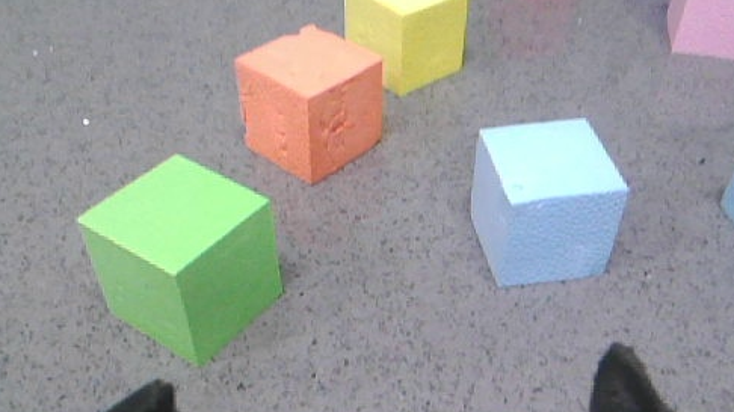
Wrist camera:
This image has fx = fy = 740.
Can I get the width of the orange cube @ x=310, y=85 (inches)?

I'd estimate 3.3 in.

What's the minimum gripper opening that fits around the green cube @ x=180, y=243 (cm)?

roughly 9.0 cm

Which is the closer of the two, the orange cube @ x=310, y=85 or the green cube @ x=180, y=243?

The green cube is closest.

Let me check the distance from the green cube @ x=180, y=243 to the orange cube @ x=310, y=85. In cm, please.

Straight line: 13.8 cm.

